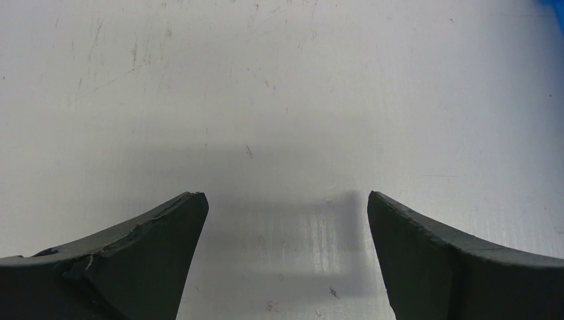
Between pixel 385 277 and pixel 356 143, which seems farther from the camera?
pixel 356 143

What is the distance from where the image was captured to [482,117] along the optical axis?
182 mm

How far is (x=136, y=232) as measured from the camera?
3.50 inches

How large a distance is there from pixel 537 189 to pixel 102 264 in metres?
0.218

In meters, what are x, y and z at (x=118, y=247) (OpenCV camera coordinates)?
(-0.045, 0.022, 0.076)

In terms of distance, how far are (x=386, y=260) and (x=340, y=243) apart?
0.039 m

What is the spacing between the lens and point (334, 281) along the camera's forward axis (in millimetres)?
154

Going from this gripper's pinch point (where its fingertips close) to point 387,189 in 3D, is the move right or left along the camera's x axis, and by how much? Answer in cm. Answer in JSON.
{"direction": "right", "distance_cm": 6.0}

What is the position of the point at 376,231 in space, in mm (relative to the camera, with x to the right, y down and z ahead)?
(43, 32, 136)

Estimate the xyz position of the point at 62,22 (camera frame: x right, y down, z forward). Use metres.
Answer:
(-0.154, -0.096, 0.195)

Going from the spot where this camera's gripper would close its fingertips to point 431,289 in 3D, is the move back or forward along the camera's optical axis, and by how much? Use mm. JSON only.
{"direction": "back", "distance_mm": 63}

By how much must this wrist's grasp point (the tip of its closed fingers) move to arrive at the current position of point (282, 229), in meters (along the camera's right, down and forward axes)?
(-0.001, 0.019, 0.012)

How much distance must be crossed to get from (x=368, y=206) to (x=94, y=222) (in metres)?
0.150

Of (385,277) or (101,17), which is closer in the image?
(385,277)

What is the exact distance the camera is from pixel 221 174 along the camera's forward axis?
0.553 feet

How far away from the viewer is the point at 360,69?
190 millimetres

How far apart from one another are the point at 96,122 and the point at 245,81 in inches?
3.73

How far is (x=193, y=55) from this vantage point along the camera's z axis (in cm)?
19.0

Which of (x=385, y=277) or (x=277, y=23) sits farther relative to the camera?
(x=277, y=23)

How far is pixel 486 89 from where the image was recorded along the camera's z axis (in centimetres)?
18.8

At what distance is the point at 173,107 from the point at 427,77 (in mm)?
166

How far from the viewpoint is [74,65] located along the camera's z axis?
0.186m

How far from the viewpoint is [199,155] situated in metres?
0.171

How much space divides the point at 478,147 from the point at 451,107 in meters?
0.030

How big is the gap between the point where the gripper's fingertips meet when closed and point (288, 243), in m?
0.028
